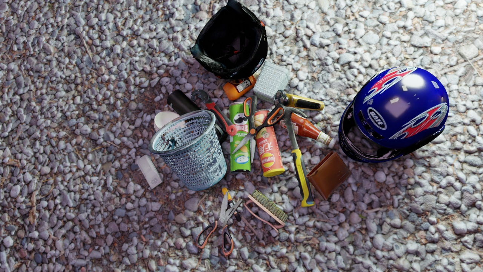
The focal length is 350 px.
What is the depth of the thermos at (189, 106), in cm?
120.5
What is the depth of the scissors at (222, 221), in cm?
114.0
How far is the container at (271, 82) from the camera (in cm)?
118.5
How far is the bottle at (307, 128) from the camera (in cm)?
113.6
